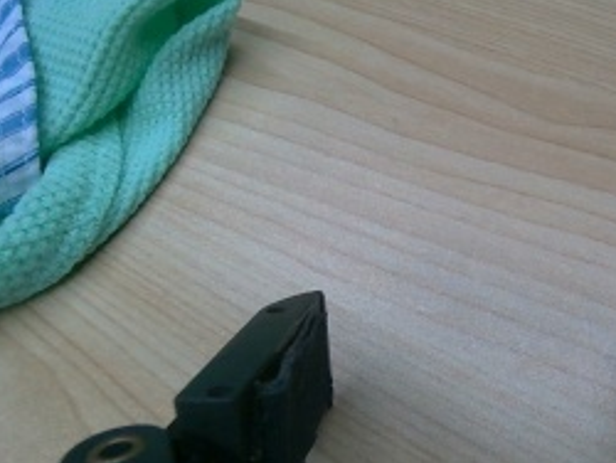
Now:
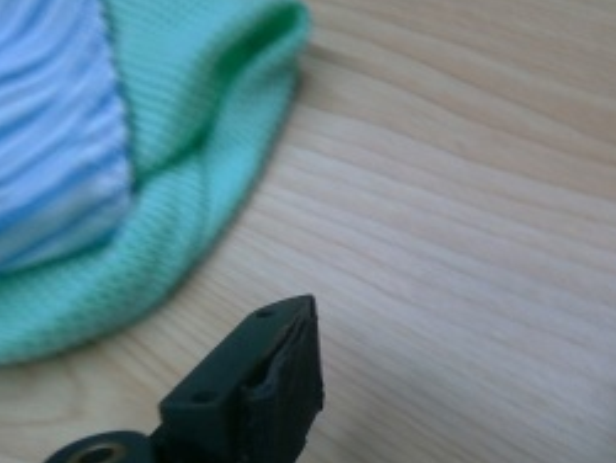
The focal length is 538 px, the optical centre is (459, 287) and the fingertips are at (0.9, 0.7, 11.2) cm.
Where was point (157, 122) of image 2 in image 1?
[70, 88]
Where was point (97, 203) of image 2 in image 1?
out of view
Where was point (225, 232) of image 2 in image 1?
[143, 205]
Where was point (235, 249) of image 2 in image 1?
[153, 223]
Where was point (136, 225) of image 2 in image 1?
[43, 194]
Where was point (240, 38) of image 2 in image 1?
[165, 4]
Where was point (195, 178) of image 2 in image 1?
[113, 149]
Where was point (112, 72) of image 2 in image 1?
[23, 36]
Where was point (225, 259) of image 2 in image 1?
[141, 232]
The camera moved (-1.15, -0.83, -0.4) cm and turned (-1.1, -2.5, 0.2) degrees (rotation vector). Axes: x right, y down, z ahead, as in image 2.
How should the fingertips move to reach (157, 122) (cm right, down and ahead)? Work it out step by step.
Same point in image 1: (70, 88)
Lens distortion: small
Corrected for the turn = (70, 88) rotated by (1.1, 2.5, -0.2) degrees = (101, 84)
Disparity in x = 101 − 157 = -56 px
Pixels from centre = 101 − 459 = -358 px
Depth = (focal length × move right − pixels from centre × move ahead) ÷ disparity = (538 × (-1.15) − (-358) × (-0.4)) ÷ (-56) = (-618.7 − 143.2) ÷ (-56) = -761.9 ÷ (-56) = 13.6 cm
Right of the camera = (x − centre x) × depth ÷ focal length = (157 − 459) × 13.6 ÷ 538 = -7.6 cm
Down from the camera = (y − centre y) × depth ÷ focal length = (122 − 287) × 13.6 ÷ 538 = -4.2 cm
Offset = (right, down, depth) − fingertips = (-7.6, -4.2, 13.6) − (0.9, 0.7, 11.2) = (-8.5, -4.9, 2.4) cm
Between the fingers? no
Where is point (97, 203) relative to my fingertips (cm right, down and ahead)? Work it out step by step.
Same point in image 1: out of view, so can't triangulate
Estimated depth ≈ 12.5 cm
Right of the camera = (x − centre x) × depth ÷ focal length = (97 − 459) × 12.5 ÷ 538 = -8.4 cm
Down from the camera = (y − centre y) × depth ÷ focal length = (203 − 287) × 12.5 ÷ 538 = -2.0 cm
Offset = (right, down, depth) − fingertips = (-8.4, -2.0, 12.5) − (0.9, 0.7, 11.2) = (-9.3, -2.7, 1.3) cm
Between the fingers? no
